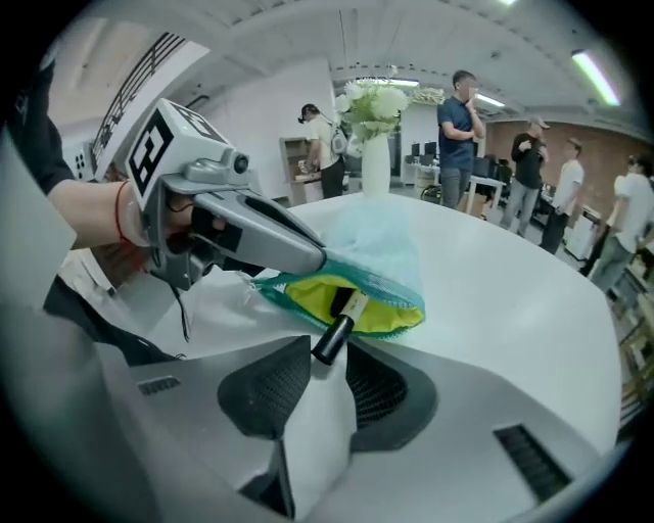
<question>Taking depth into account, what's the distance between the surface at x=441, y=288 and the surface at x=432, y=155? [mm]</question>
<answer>3669 mm.</answer>
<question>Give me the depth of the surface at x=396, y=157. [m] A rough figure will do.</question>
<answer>3.88 m.</answer>
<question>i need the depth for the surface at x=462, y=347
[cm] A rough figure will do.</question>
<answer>10 cm.</answer>
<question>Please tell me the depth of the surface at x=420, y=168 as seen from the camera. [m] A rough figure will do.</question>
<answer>2.91 m.</answer>
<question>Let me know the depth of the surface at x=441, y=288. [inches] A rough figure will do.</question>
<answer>6 in.</answer>
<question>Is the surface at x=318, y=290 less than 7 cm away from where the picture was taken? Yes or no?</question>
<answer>No.</answer>
